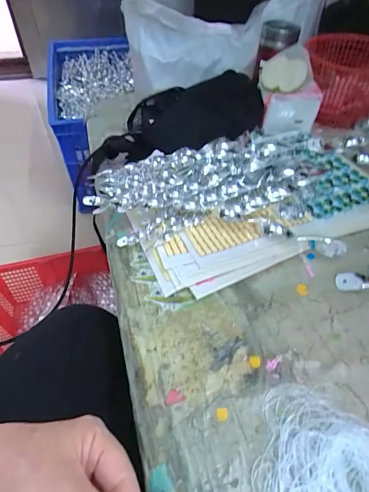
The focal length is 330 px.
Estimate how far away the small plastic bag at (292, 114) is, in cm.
59.3
